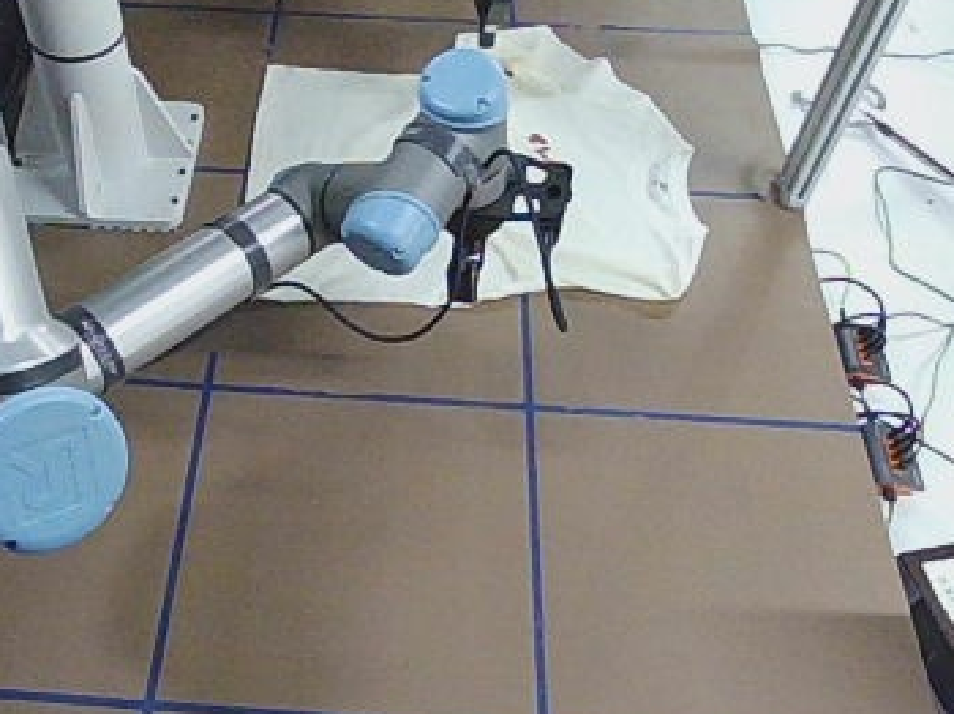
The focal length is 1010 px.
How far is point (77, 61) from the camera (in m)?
1.273
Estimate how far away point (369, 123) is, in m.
1.539
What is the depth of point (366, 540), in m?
1.129
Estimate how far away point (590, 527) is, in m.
1.138
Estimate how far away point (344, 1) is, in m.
1.728
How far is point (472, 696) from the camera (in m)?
1.027
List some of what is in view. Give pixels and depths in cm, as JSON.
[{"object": "aluminium frame post", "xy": [884, 9], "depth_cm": 117.4}, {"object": "small black electronics box", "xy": [859, 344], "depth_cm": 138.0}]
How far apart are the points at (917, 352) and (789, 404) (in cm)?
32.6
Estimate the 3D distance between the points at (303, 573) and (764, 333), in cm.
68.3
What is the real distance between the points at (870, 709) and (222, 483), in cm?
72.6
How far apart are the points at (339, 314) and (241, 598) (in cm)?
41.3
